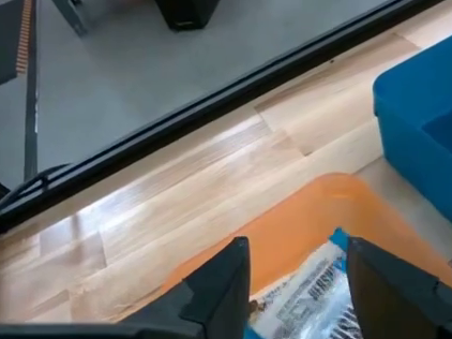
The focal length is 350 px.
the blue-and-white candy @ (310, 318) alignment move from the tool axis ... 1 cm to the right, 7 cm down
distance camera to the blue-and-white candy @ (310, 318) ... 19 cm
